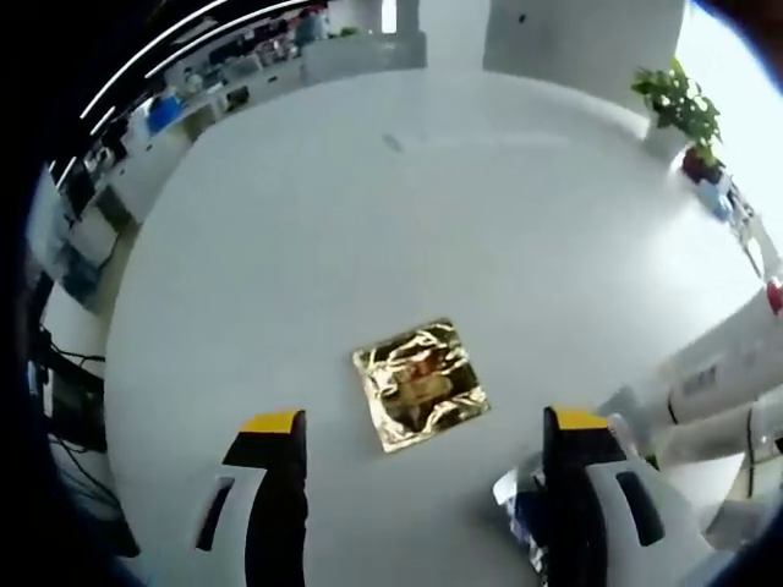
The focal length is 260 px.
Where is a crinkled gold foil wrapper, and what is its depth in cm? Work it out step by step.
Pixel: (420, 382)
Edge pixels: (369, 403), (470, 365)
Span in pixels = √((470 - 369)² + (403 - 365)²) = 108 px
Real span ≈ 6.1 cm
Depth = focal length × real span / span in pixels = 260 × 6.1 / 108 = 14.7 cm
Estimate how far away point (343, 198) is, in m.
0.220
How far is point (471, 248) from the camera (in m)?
0.189
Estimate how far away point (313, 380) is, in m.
0.140
